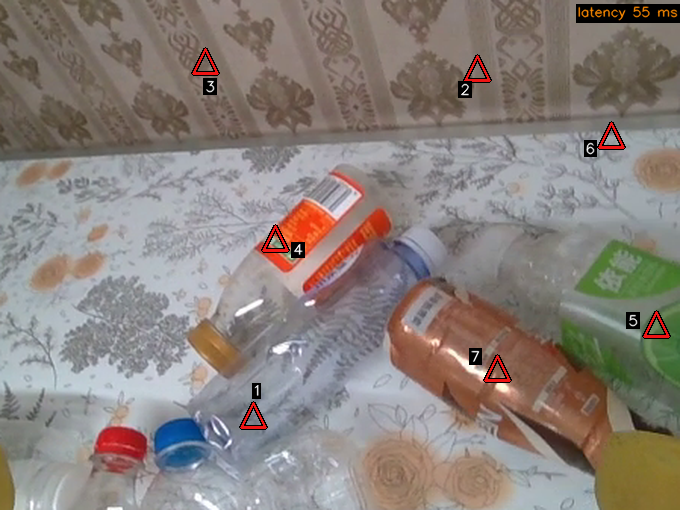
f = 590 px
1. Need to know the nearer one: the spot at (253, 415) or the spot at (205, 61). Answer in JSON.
{"result": "spot at (253, 415)"}
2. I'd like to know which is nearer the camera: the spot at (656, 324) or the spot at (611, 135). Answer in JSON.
{"result": "spot at (656, 324)"}
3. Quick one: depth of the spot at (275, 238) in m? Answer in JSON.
{"result_m": 0.38}
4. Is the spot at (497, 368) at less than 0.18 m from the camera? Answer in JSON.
{"result": false}
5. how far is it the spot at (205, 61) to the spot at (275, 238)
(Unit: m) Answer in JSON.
{"result_m": 0.24}
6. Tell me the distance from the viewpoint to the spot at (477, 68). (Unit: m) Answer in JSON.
{"result_m": 0.47}
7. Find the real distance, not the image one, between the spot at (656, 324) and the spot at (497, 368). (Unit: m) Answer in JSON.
{"result_m": 0.07}
